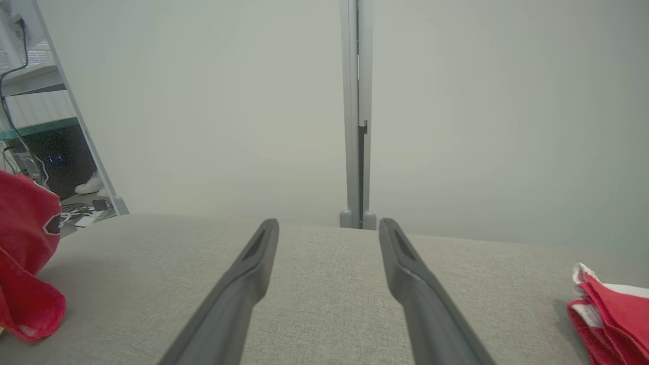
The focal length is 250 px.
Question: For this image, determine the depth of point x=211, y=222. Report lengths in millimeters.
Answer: approximately 505 millimeters

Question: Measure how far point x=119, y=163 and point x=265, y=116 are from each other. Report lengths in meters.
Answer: approximately 0.682 meters

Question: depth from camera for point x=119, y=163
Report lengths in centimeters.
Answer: approximately 96.1 centimeters

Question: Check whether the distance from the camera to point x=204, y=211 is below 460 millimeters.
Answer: no

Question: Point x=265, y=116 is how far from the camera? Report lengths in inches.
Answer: approximately 28.2 inches

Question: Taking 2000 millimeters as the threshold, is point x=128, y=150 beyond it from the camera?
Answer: no

